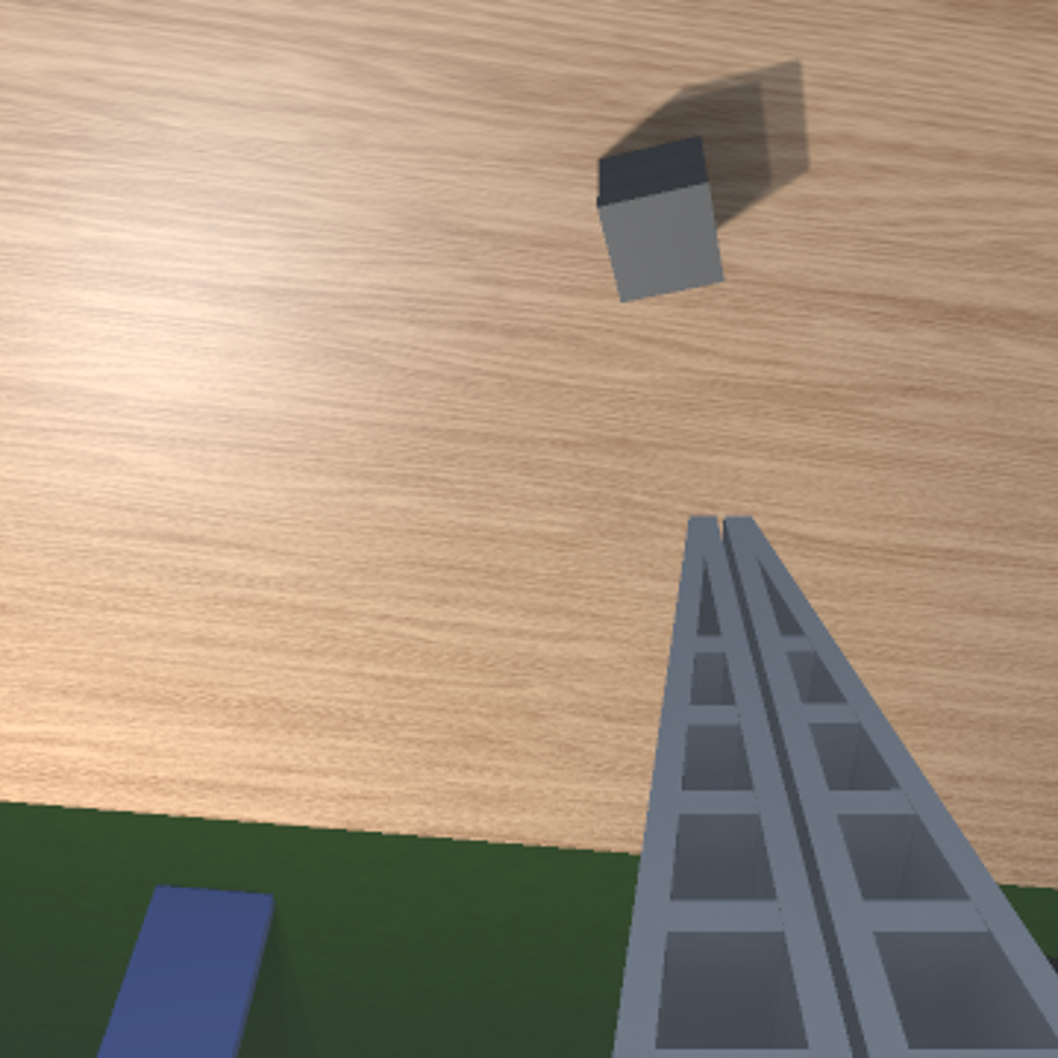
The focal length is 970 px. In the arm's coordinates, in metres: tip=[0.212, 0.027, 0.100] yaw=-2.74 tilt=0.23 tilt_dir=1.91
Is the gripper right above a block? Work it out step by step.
Block: pixel (659, 218)
Where the gripper would land: (662, 62)
Offset right in the image ≈ -0.001 m
Offset up in the image ≈ -0.030 m
Image right, in the arm's axes = (cos(yaw), sin(yaw)) = (cos(-2.74), sin(-2.74)) = (-0.920, -0.391)
Image up, in the arm's axes = (-sin(yaw), cos(yaw)) = (0.391, -0.920)
Move = offset right × image right + offset up × image up = -0.001 × (-0.920, -0.391) + (-0.030) × (0.391, -0.920) = (-0.011, 0.028) m
Goal = tip + move = (0.212, 0.027) + (-0.011, 0.028) = (0.201, 0.055) m
Length of the move = √((-0.011)² + 0.028²) = 0.030 m
Lined up (within 0.02 m)? 0.030 ≥ 0.02, so no
